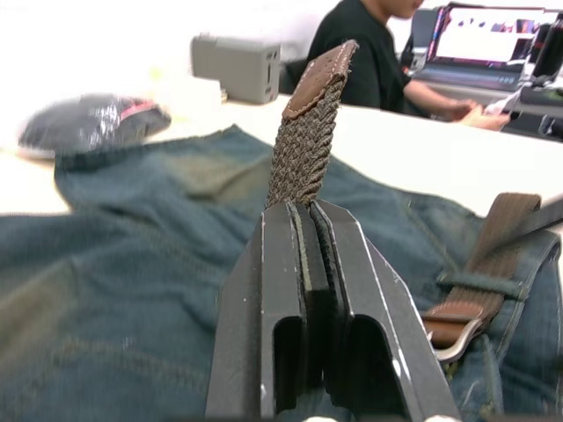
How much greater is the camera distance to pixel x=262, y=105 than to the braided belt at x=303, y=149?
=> Approximately 63.4 centimeters.
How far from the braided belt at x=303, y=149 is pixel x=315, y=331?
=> Approximately 6.7 centimeters.
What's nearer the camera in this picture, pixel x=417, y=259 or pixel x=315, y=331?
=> Pixel x=315, y=331.
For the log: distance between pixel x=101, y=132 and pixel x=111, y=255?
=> Approximately 27.3 centimeters.
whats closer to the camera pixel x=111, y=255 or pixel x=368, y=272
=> Pixel x=368, y=272.
